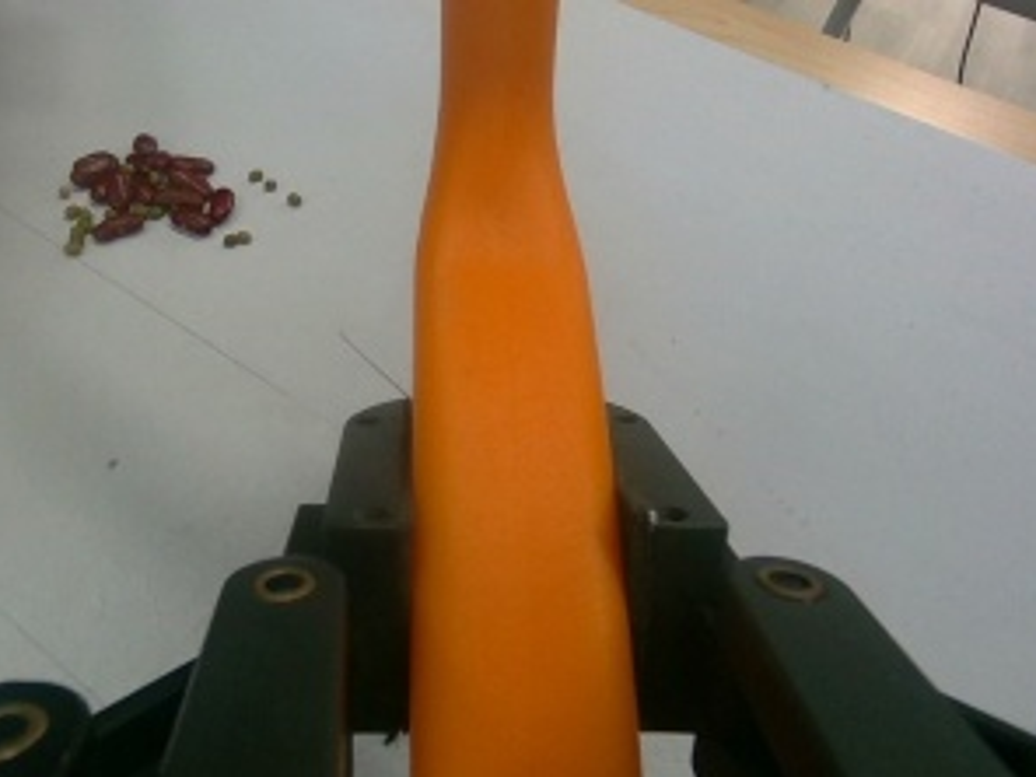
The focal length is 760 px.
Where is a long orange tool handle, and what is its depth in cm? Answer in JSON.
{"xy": [523, 673], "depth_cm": 7.4}
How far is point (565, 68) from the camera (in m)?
0.347
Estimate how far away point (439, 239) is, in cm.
11.3
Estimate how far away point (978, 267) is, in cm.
29.0
